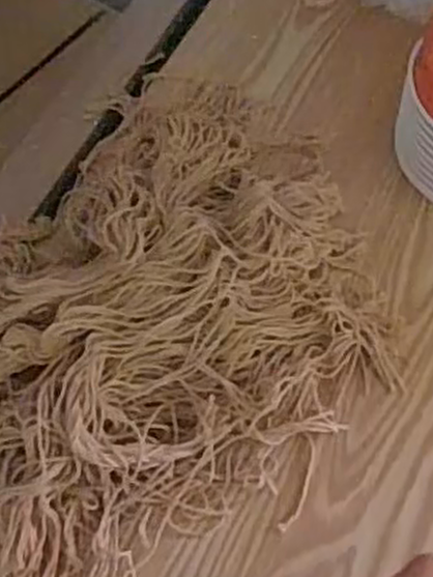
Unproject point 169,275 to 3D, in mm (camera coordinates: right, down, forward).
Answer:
(-31, -9, 520)

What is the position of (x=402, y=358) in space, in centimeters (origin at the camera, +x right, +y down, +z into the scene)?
(12.4, 4.7, 54.0)

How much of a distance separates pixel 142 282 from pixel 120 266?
1.8 cm

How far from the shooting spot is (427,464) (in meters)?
0.51

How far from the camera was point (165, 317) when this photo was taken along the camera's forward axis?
507mm

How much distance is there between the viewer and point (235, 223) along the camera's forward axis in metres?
0.54

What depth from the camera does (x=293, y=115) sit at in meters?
0.65

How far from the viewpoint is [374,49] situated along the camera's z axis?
69.4 cm

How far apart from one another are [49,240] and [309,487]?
0.26 metres

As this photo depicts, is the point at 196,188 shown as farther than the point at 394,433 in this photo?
Yes

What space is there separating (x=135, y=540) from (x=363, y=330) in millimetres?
194

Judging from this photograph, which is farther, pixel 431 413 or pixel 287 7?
pixel 287 7

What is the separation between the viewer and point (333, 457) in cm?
51.2

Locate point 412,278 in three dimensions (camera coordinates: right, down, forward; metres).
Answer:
(0.140, -0.008, 0.575)

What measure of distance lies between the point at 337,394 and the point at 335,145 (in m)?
0.21

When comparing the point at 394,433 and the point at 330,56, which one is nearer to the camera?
the point at 394,433

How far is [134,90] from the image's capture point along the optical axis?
69.6 centimetres

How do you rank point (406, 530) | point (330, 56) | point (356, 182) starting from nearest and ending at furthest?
point (406, 530)
point (356, 182)
point (330, 56)

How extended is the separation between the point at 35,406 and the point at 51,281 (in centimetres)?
8.3

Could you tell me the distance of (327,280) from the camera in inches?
21.96

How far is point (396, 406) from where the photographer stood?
0.53m

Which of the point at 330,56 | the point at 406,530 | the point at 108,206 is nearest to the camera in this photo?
the point at 406,530

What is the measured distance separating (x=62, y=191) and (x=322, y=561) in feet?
1.11
